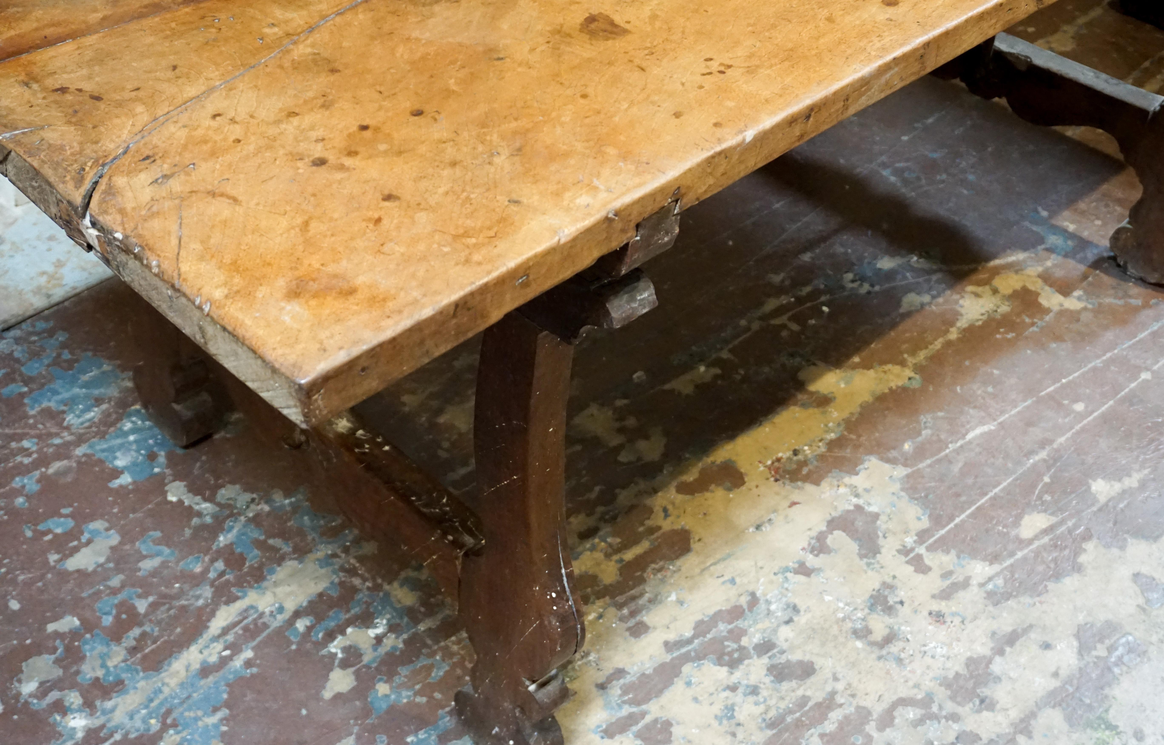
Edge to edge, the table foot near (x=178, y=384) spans 0.1 m.
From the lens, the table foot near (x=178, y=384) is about 2.4 m away.
